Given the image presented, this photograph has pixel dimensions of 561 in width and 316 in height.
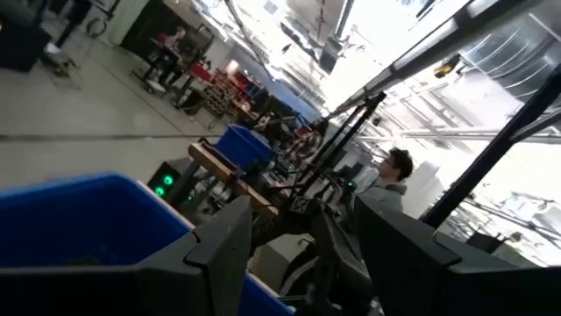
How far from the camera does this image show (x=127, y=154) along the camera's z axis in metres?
2.872

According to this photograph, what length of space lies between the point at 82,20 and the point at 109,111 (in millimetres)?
1213

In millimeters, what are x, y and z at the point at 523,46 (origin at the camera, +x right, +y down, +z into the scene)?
(1634, -766, 1901)

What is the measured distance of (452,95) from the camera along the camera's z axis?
3510 mm

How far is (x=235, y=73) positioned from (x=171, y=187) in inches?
147.36

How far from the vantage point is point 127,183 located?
548 millimetres

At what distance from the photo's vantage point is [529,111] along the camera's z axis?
0.697 m

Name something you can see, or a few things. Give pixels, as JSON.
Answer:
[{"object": "person", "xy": [394, 171]}]

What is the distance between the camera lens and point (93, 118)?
2993mm

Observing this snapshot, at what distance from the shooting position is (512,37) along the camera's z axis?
190.0 centimetres

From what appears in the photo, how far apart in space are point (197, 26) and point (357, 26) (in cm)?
310.1

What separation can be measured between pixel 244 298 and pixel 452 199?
0.569 metres

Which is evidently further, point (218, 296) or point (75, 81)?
point (75, 81)

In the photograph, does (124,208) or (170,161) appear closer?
(124,208)

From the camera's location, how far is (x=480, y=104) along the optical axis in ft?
10.680

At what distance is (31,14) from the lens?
8.464 ft

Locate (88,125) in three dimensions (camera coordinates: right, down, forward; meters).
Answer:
(-1.942, -0.354, 2.826)

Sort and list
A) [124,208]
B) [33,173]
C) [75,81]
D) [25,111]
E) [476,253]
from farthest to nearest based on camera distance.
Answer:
[75,81] > [25,111] > [33,173] > [124,208] > [476,253]
